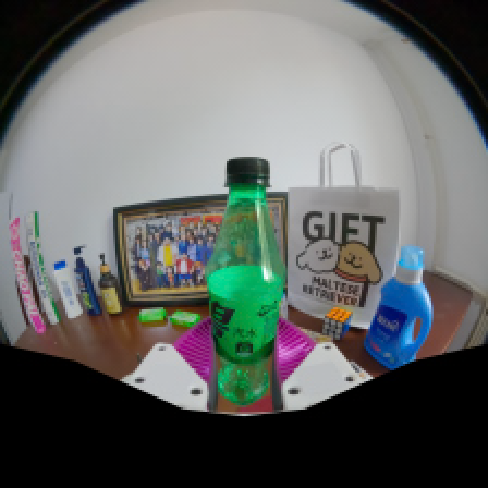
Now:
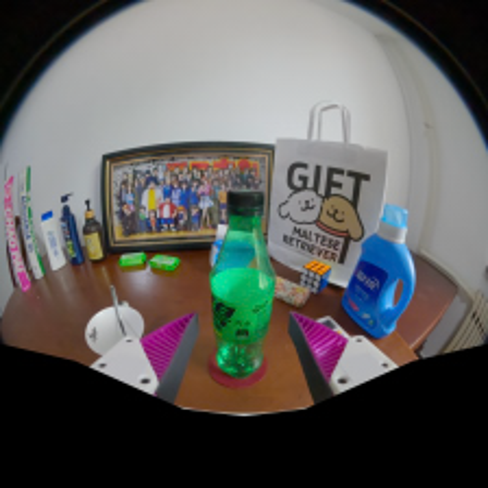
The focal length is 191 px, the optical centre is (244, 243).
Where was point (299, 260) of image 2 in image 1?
[320, 308]
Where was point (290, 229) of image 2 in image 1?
[310, 279]
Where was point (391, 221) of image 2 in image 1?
[408, 264]
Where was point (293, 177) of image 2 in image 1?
[308, 227]
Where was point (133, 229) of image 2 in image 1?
[151, 284]
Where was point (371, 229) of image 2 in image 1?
[389, 272]
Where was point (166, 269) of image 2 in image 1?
[188, 325]
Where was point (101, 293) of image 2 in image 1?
[122, 346]
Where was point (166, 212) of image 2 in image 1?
[183, 268]
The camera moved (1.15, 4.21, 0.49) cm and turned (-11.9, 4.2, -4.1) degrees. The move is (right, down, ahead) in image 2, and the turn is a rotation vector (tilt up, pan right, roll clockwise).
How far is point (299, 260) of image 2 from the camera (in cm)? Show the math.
Match in image 1: (320, 308)
Lens distortion: too large to triangulate
Estimated depth ≈ 50.7 cm
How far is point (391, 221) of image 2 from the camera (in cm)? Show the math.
Match in image 1: (408, 264)
Lens distortion: too large to triangulate
Estimated depth ≈ 24.5 cm
